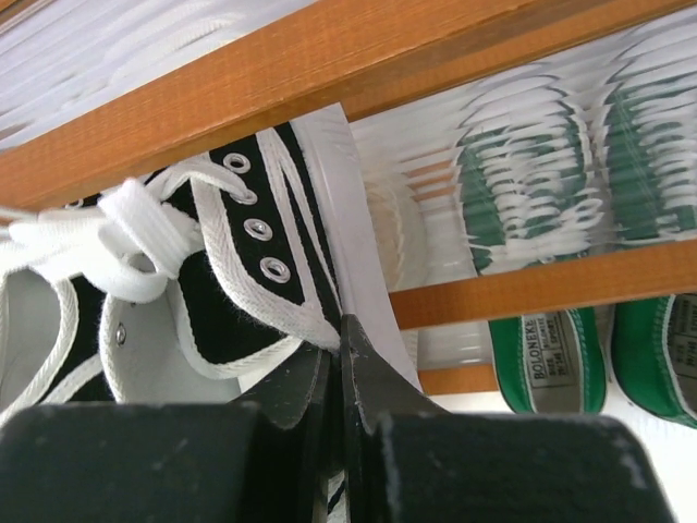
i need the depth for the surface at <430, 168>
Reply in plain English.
The z-distance from the camera to the surface at <430, 168> is 35.1 cm.
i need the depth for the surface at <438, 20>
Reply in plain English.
The z-distance from the camera to the surface at <438, 20> is 7.9 cm.
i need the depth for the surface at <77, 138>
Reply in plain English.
The z-distance from the camera to the surface at <77, 138> is 11.5 cm.
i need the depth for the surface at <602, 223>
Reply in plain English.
The z-distance from the camera to the surface at <602, 223> is 23.6 cm.
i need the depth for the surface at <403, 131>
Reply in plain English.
The z-distance from the camera to the surface at <403, 131> is 35.5 cm.
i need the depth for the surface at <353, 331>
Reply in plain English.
The z-distance from the camera to the surface at <353, 331> is 11.9 cm.
